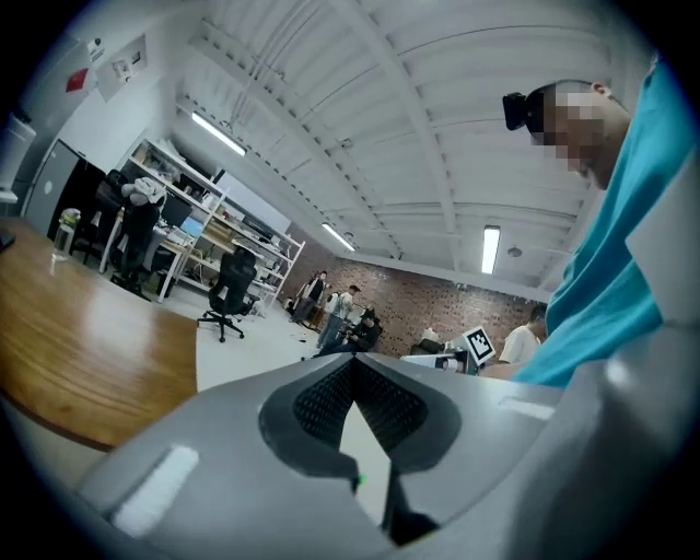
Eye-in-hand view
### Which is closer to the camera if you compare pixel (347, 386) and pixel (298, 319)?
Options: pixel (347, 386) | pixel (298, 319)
pixel (347, 386)

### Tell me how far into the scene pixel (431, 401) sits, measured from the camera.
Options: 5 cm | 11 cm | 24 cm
5 cm

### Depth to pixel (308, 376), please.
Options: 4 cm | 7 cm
7 cm

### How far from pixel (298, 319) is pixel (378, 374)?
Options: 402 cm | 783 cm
402 cm

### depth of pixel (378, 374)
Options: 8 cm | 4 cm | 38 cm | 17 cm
8 cm

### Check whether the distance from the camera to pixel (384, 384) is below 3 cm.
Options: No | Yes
No

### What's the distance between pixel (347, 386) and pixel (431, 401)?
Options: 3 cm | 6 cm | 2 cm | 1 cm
6 cm

